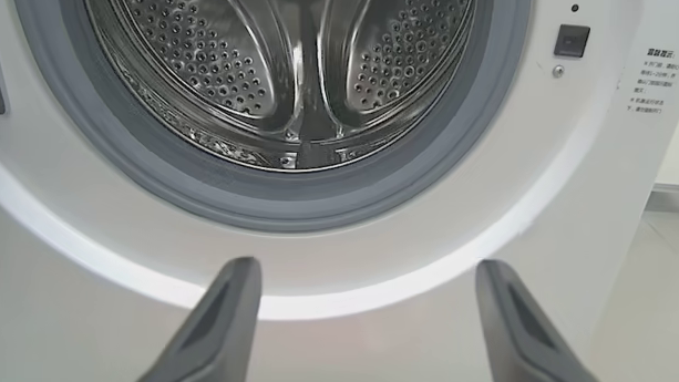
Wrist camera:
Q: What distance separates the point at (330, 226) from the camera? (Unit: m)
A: 0.425 m.
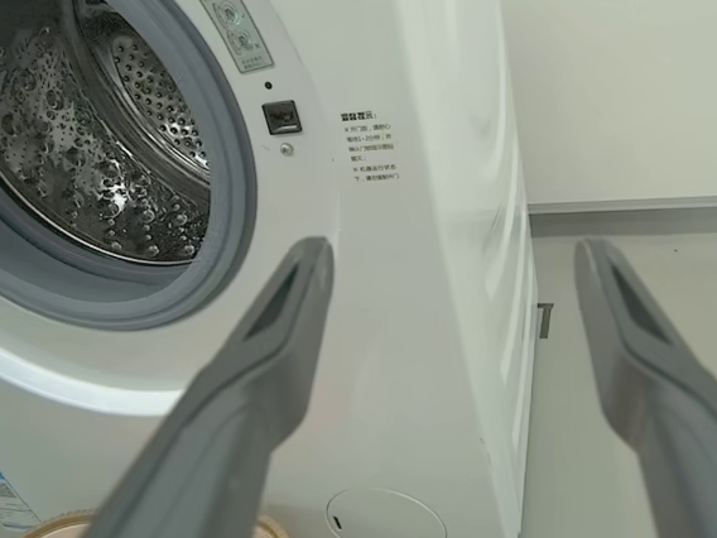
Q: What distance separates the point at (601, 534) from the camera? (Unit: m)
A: 0.601 m.
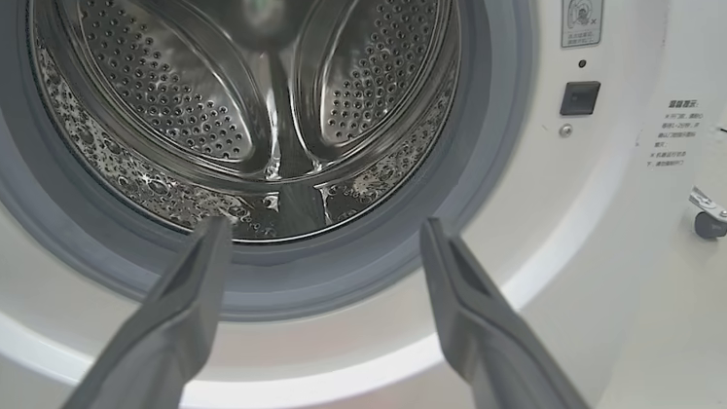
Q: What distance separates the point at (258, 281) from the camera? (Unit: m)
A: 0.342 m.
